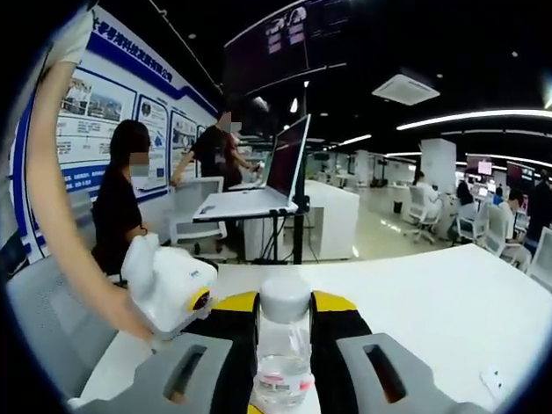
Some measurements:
In the real scene, the surface at (x=375, y=190) and the white cap seen at (x=285, y=301) are separated by 5.42 m, point to point.
From the lens, the surface at (x=367, y=221) is about 3.57 m away.
From the viewpoint of this photo, the white cap seen at (x=285, y=301) is 0.10 m away.
Between the surface at (x=360, y=254) and the surface at (x=409, y=230), the nearer to the camera turns out to be the surface at (x=360, y=254).
As the crow flies, the surface at (x=367, y=221) to the surface at (x=409, y=230) is 0.98 m.
The photo places the surface at (x=187, y=301) at a depth of 0.11 m.
Looking through the camera, the surface at (x=353, y=201) is about 1.79 m away.
The distance between the lens and the surface at (x=375, y=190) is 4.70 m.
